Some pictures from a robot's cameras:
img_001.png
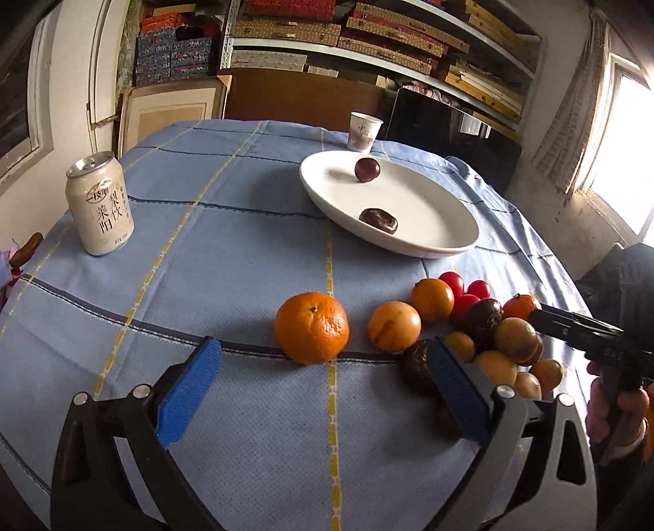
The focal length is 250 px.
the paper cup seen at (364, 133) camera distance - 47.5 cm
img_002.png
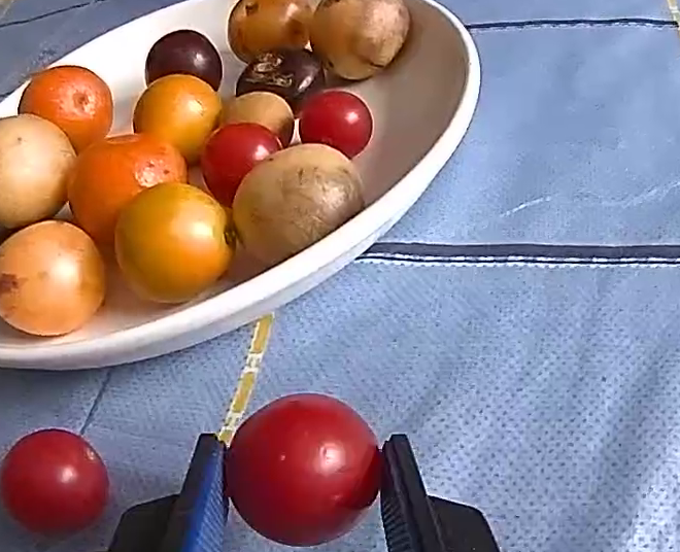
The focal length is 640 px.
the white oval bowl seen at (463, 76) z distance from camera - 21.6 cm
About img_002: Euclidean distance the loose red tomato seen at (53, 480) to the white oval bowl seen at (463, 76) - 18.6 cm
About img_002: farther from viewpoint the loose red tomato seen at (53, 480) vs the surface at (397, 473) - the loose red tomato seen at (53, 480)
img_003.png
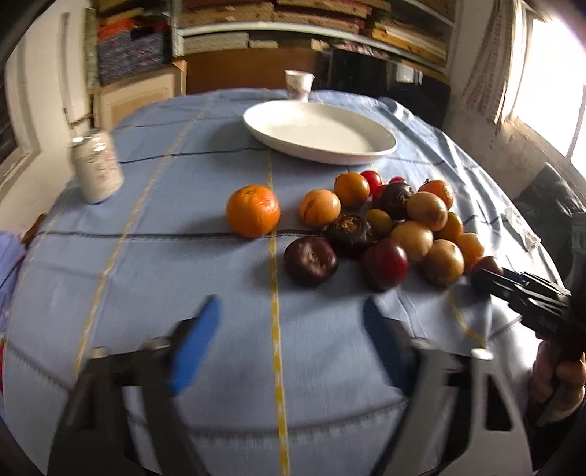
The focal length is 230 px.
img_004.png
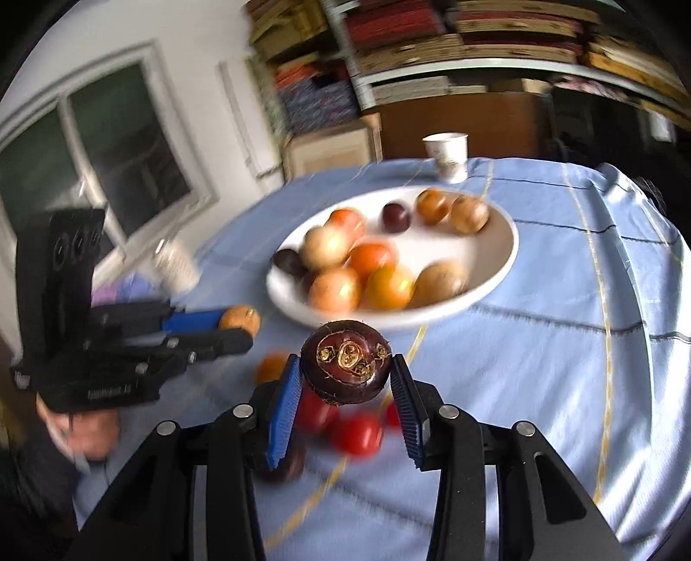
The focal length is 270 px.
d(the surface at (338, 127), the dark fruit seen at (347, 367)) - 150.1 cm
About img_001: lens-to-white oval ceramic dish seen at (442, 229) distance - 32.4 cm
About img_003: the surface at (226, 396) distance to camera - 10.7 cm
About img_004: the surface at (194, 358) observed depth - 12.4 cm
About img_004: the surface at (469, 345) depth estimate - 17.8 cm
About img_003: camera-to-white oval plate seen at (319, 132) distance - 37.0 cm
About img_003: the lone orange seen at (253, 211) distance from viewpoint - 18.1 cm
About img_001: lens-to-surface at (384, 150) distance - 56.8 cm
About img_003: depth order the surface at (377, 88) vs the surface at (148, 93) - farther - the surface at (377, 88)
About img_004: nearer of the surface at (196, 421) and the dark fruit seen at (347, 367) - the dark fruit seen at (347, 367)
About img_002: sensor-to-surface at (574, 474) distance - 14.6 cm
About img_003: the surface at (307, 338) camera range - 14.0 cm
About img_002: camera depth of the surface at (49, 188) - 21.2 cm
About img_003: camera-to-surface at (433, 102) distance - 115.5 cm
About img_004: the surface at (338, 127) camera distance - 126.8 cm
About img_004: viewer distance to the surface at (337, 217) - 29.2 cm
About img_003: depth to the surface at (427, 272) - 17.9 cm
